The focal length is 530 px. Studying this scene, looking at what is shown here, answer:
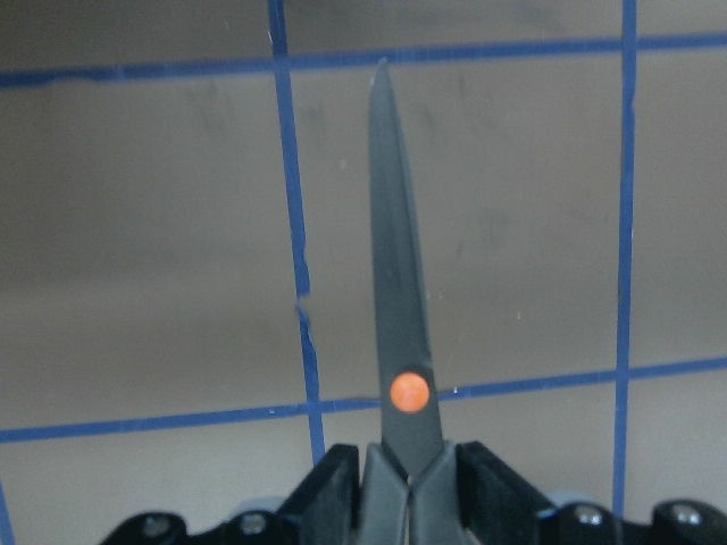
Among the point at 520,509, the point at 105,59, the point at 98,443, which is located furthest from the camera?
the point at 98,443

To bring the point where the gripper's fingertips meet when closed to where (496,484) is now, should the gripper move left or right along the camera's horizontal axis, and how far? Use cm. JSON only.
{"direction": "right", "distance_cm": 1.9}

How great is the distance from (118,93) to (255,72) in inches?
3.51

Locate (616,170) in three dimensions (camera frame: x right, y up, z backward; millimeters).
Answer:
(182, 75, -381)

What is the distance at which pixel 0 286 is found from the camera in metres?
0.358

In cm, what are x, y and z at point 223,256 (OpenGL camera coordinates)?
(-9.9, 1.3, -36.8)

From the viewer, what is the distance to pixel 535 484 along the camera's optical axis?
425 millimetres

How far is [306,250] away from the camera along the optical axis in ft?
1.221

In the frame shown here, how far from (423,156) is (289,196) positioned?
9.7 centimetres

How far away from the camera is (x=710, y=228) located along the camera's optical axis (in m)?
0.396

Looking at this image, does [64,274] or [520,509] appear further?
[64,274]

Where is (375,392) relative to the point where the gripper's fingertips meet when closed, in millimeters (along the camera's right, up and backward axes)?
(-4, -31, -237)

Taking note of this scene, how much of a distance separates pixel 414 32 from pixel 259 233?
6.71 inches

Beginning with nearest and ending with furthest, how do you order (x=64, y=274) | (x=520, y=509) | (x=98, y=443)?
(x=520, y=509), (x=64, y=274), (x=98, y=443)

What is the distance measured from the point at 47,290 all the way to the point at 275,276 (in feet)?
0.511

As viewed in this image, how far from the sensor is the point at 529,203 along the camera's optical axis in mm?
380

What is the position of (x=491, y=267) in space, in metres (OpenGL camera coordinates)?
(0.092, 0.005, -0.386)

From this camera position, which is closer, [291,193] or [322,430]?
[291,193]

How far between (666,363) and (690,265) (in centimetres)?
8.0

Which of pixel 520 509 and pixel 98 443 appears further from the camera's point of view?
pixel 98 443

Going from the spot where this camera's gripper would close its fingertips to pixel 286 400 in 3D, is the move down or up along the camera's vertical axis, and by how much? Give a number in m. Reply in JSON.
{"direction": "down", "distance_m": 0.036}

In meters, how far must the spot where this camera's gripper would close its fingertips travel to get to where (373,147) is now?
0.099

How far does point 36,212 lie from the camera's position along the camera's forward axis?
35.1 centimetres

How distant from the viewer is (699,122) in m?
0.379

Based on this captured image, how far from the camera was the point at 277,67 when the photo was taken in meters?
0.348

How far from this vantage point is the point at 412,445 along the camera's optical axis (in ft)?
0.486

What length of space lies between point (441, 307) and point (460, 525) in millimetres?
259
